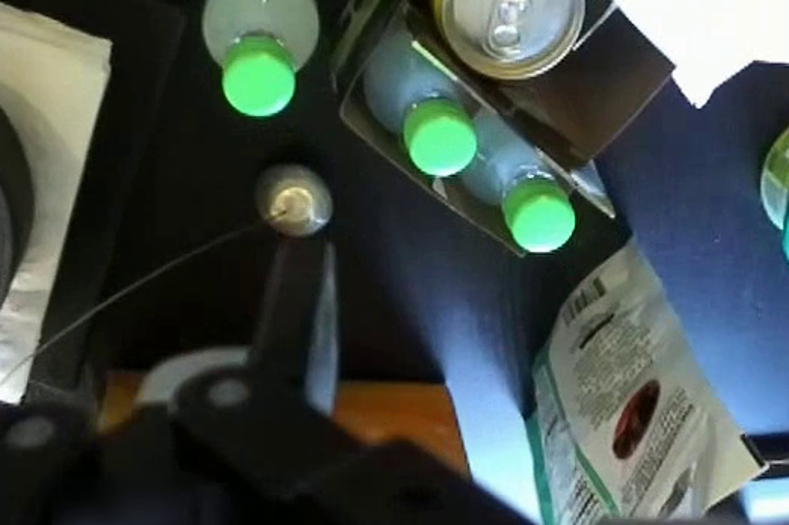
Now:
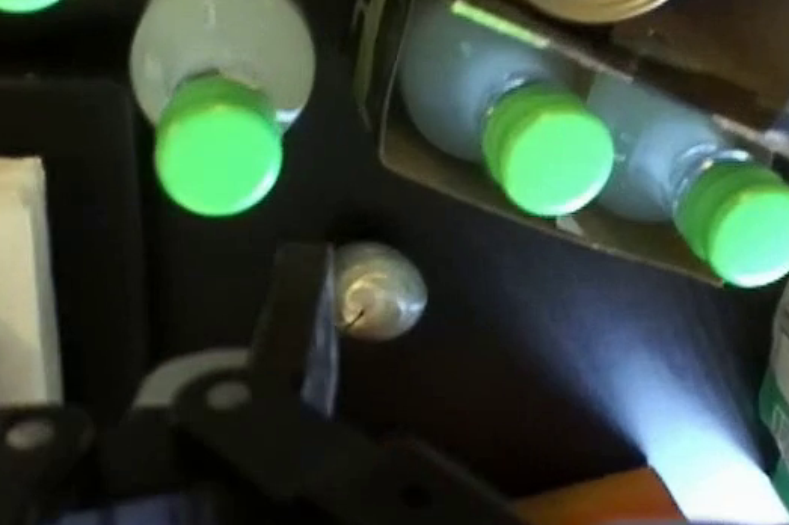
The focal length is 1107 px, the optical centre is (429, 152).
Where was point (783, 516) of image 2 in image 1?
[525, 452]
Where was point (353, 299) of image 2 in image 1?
[281, 201]
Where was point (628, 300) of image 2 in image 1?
[464, 264]
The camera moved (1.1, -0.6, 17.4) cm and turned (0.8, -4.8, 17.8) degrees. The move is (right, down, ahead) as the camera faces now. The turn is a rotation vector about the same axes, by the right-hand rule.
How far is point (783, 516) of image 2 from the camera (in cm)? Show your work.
Same point in image 1: (525, 452)
Lens distortion: small
With the camera's turn undone = (525, 452) rotated by (-0.8, 4.8, -17.8) degrees = (710, 414)
Disparity in y = 414 - 516 = -102 px
Pixels from centre = 414 - 152 = 262 px
Depth = (focal length * move down - pixels from centre * move ahead) / disparity = (1107 * (-0.6) - 262 * 17.4) / (-102) = (-664.2 - 4558.8) / (-102) = -5223 / (-102) = 51.2 cm
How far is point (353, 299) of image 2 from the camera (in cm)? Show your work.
Same point in image 1: (281, 201)
Lens distortion: small
With the camera's turn undone = (281, 201) rotated by (-0.8, 4.8, -17.8) degrees = (397, 244)
Disparity in y = 244 - 299 = -55 px
Pixels from centre = 244 - 152 = 92 px
Depth = (focal length * move down - pixels from centre * move ahead) / disparity = (1107 * (-0.6) - 92 * 17.4) / (-55) = (-664.2 - 1600.8) / (-55) = -2265 / (-55) = 41.2 cm
